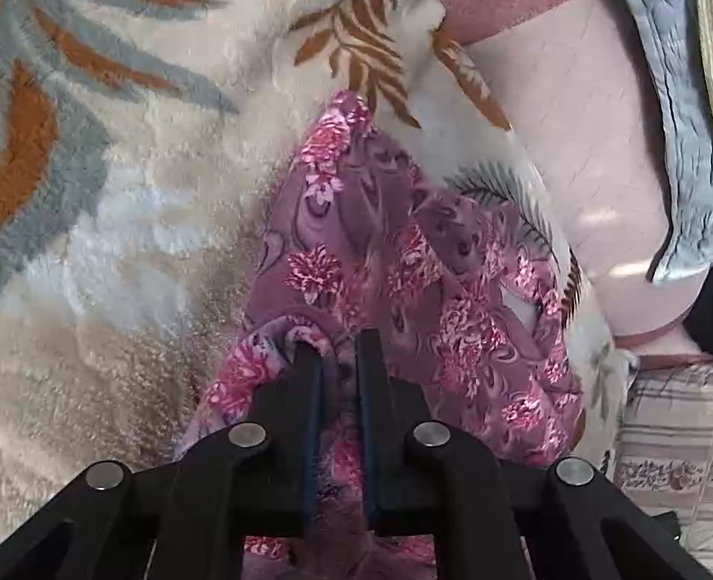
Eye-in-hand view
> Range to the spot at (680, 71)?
approximately 0.272 meters
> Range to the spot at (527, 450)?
approximately 0.335 meters
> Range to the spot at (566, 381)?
approximately 0.401 meters
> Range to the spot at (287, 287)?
approximately 0.156 meters
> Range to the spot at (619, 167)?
approximately 0.435 meters
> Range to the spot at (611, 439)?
approximately 0.685 meters
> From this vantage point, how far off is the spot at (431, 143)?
approximately 0.279 meters
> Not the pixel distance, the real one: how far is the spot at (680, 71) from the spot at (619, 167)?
approximately 0.169 meters
